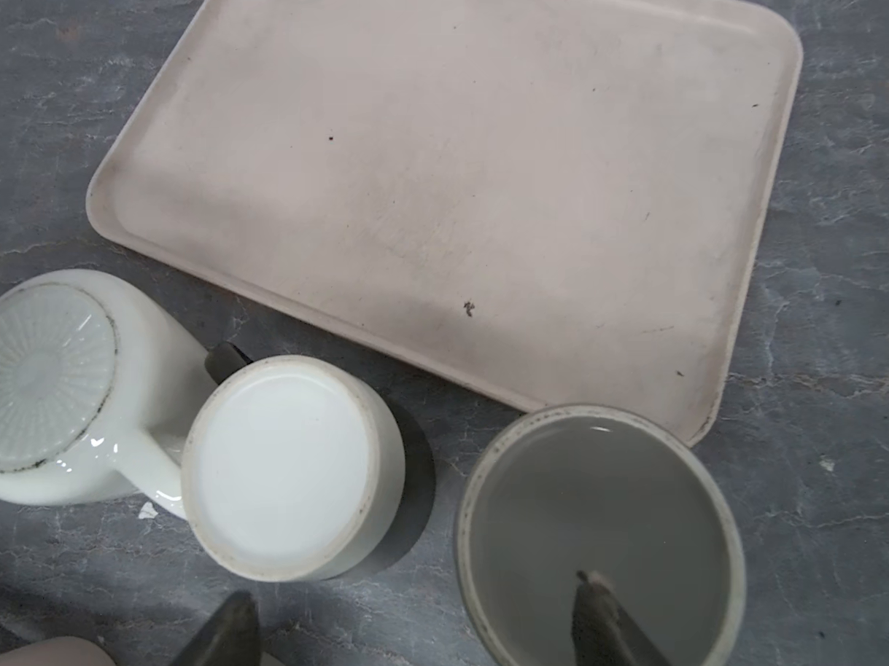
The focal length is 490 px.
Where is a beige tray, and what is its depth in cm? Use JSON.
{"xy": [450, 146], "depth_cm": 30.5}
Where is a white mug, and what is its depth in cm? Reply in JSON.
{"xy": [81, 382], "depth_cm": 19.3}
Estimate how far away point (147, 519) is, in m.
0.26
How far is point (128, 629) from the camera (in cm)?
24.8
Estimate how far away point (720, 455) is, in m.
0.24
